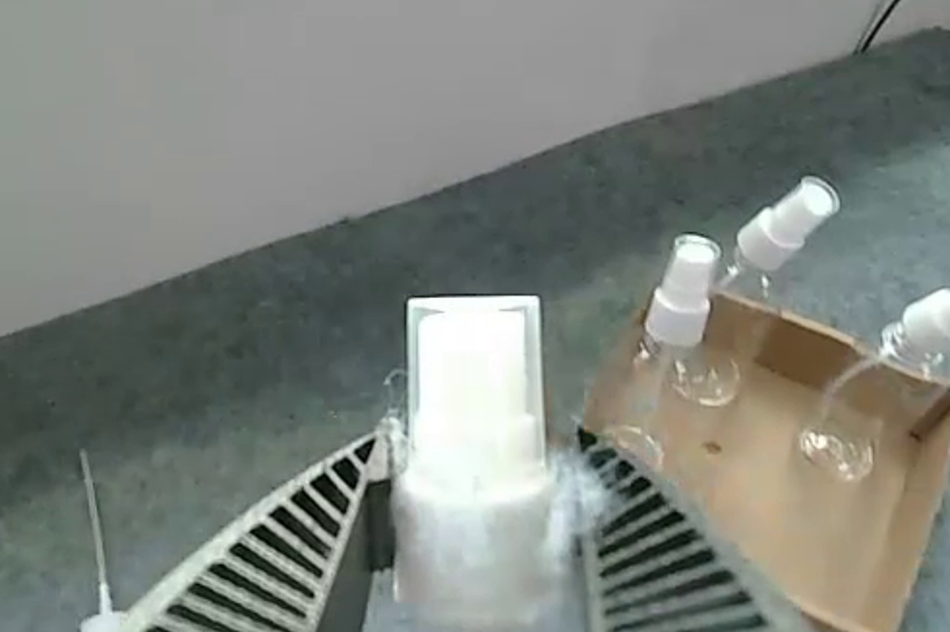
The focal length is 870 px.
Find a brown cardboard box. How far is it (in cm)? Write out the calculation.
Pixel: (844, 545)
Endpoints: (662, 404), (931, 529)
Span in the image = sqrt((931 - 662)^2 + (529 - 404)^2) = 297 px
True span: about 13.7 cm
Depth = focal length * true span / span in the image = 870 * 13.7 / 297 = 40.1 cm
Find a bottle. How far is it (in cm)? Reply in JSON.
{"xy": [771, 238], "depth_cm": 36.7}
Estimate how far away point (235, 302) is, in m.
0.515
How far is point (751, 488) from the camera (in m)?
0.438
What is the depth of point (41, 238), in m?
0.458
